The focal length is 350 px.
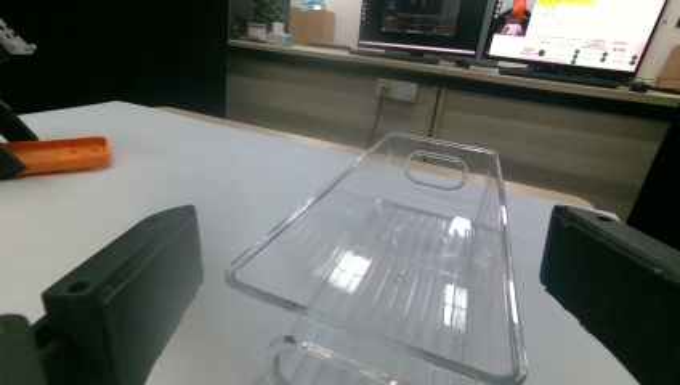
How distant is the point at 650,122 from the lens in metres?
1.23

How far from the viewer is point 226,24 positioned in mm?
1306

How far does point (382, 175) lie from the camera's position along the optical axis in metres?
0.34

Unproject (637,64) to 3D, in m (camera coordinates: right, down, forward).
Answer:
(1.221, -0.519, 1.416)

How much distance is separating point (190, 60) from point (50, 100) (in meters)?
0.49

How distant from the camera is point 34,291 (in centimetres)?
20.6

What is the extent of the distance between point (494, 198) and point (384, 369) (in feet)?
0.54

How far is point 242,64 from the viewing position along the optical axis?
5.512ft

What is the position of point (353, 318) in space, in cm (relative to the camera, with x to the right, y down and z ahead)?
(0.9, 7.6, 20.9)

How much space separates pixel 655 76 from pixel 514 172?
86.3 centimetres

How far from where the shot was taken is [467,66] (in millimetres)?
1608

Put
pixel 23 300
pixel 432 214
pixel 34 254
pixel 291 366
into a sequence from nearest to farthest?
1. pixel 291 366
2. pixel 23 300
3. pixel 34 254
4. pixel 432 214

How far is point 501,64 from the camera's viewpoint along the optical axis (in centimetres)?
163.7

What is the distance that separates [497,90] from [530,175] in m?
0.57

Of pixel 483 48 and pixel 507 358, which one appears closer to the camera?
pixel 507 358

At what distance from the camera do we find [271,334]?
4.94 inches

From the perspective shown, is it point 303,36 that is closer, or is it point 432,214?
point 432,214
